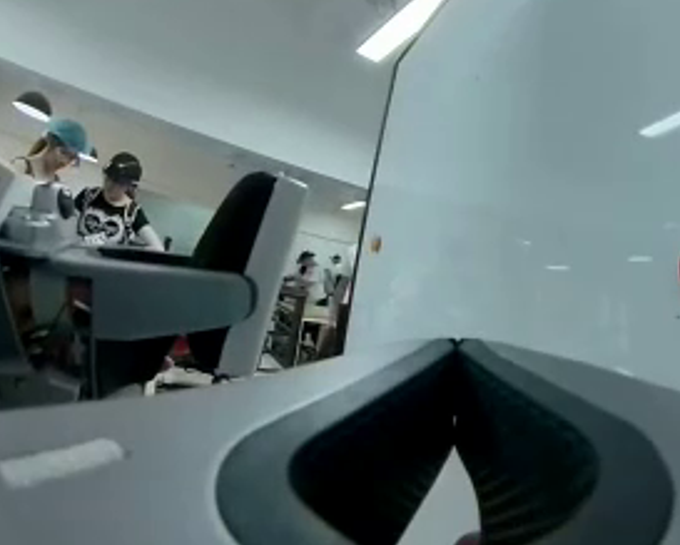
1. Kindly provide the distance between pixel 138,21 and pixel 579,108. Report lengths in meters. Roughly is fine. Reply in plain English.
I get 4.67 metres.
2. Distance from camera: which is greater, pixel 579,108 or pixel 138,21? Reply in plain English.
It would be pixel 138,21.
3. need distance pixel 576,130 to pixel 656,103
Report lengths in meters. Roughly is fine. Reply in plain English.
0.07 metres
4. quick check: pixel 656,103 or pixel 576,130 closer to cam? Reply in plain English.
Going with pixel 656,103.
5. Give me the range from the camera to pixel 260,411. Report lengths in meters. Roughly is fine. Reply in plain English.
About 0.08 metres.
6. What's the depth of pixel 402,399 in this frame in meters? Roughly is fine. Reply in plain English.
Maybe 0.09 metres.
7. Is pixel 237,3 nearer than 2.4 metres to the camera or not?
no
